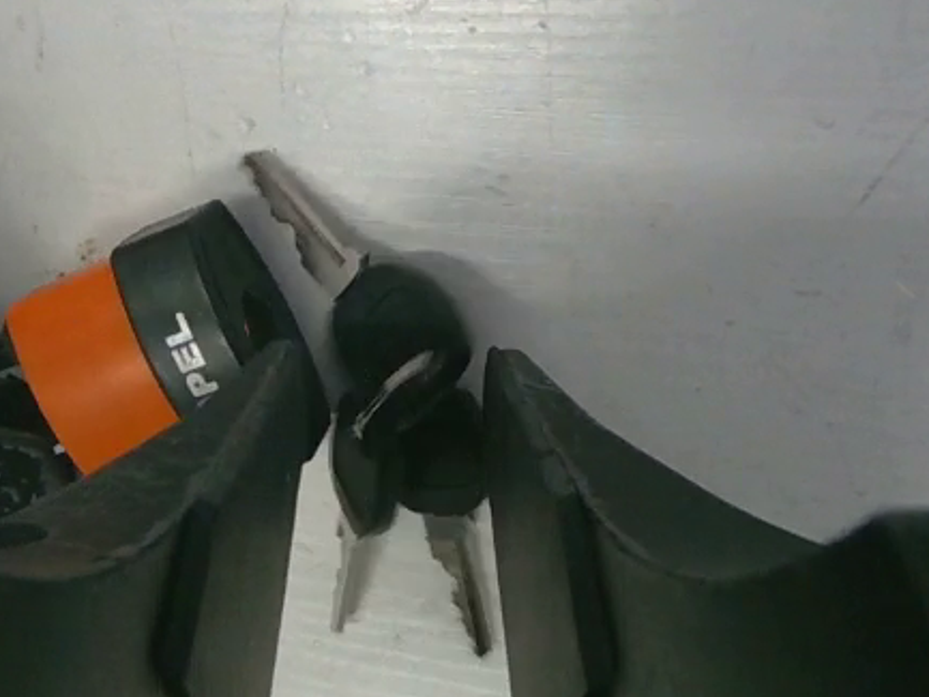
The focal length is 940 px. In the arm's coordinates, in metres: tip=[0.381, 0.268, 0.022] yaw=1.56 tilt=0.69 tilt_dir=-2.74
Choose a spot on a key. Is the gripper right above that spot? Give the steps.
Key: at (445, 442)
Where the gripper would land: (390, 363)
Gap right in the image ≈ 0.008 m
Gap up in the image ≈ -0.014 m
Image right, in the arm's axes = (cos(yaw), sin(yaw)) = (cos(1.56), sin(1.56)) = (0.011, 1.000)
Image up, in the arm's axes = (-sin(yaw), cos(yaw)) = (-1.000, 0.011)
Move = gap right × image right + gap up × image up = 0.008 × (0.011, 1.000) + (-0.014) × (-1.000, 0.011) = (0.014, 0.008) m
Target = tip + move = (0.381, 0.268) + (0.014, 0.008) = (0.395, 0.276) m
Distance to move = √(0.014² + 0.008²) = 0.016 m
Lined up (within 0.02 m)? 0.016 < 0.02, so yes
